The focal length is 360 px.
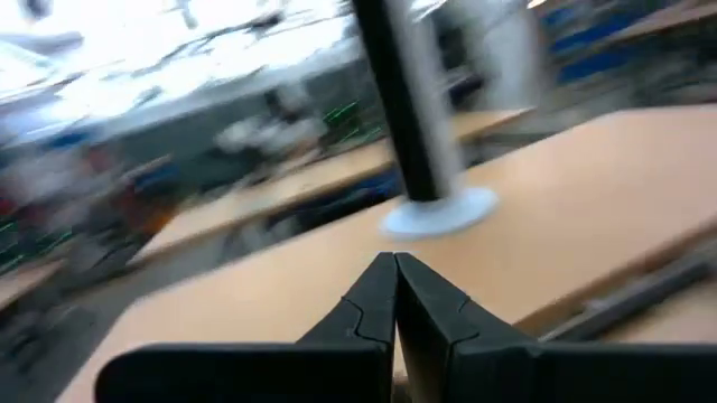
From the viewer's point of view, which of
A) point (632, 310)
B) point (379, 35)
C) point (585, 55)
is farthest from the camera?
point (585, 55)

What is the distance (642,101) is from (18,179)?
5.720 m

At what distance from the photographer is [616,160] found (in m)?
0.879

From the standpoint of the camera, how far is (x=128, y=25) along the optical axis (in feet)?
11.639

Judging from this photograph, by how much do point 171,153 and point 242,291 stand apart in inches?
143.28

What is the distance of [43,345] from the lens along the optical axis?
7.734 feet

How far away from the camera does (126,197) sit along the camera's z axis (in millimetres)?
3991

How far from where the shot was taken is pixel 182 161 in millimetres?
3933

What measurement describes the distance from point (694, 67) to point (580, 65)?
175.2 cm

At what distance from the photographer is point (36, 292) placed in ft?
7.443

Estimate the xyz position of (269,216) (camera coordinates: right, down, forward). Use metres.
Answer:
(-0.370, 0.046, 1.456)

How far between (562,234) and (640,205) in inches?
6.08

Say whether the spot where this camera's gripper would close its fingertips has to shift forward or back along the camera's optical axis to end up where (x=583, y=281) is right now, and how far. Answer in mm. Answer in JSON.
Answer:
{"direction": "forward", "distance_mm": 393}

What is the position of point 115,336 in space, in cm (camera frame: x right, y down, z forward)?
(-55.8, 29.8, 81.4)

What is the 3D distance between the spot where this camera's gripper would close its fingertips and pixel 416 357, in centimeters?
3.3

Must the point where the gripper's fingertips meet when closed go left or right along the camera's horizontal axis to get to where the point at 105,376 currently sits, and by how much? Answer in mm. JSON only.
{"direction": "left", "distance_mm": 35}

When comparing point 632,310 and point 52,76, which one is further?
point 52,76

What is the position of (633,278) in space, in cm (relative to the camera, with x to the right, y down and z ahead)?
(38.1, 10.3, 50.3)

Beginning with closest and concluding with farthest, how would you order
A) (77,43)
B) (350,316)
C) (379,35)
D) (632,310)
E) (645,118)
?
(350,316)
(632,310)
(379,35)
(645,118)
(77,43)

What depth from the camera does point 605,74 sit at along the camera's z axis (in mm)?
4186

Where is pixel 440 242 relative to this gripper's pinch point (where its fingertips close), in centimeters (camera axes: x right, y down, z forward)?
(15.5, 5.9, 65.1)

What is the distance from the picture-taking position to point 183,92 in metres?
3.757

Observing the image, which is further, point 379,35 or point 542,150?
point 542,150

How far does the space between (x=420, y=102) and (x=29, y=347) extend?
299.7cm

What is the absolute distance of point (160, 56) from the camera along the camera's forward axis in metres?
3.649

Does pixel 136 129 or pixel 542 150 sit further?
pixel 136 129

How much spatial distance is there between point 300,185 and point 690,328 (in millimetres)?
1433
